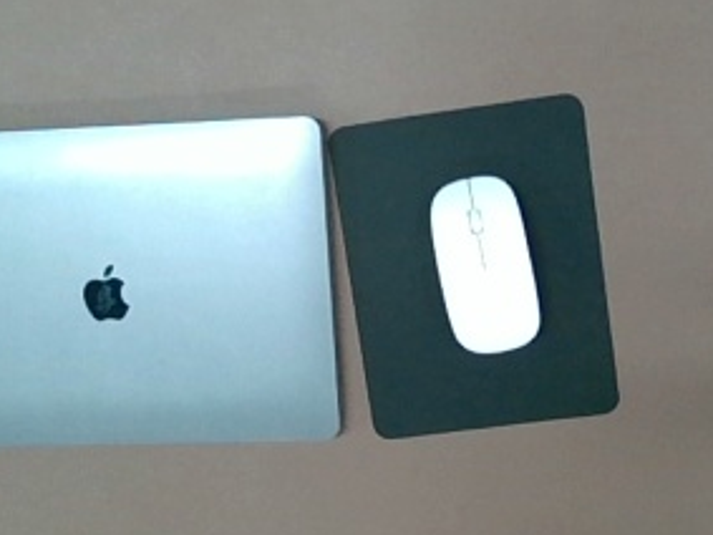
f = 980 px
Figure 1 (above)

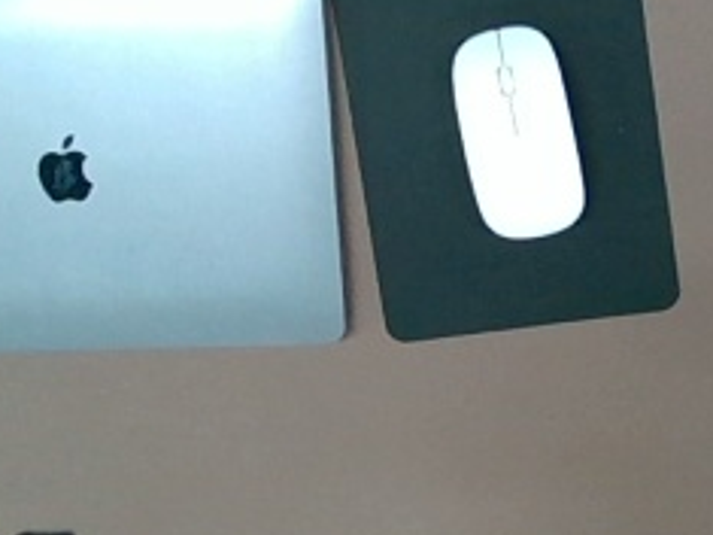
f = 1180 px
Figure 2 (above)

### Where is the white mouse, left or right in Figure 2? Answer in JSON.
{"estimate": "right"}

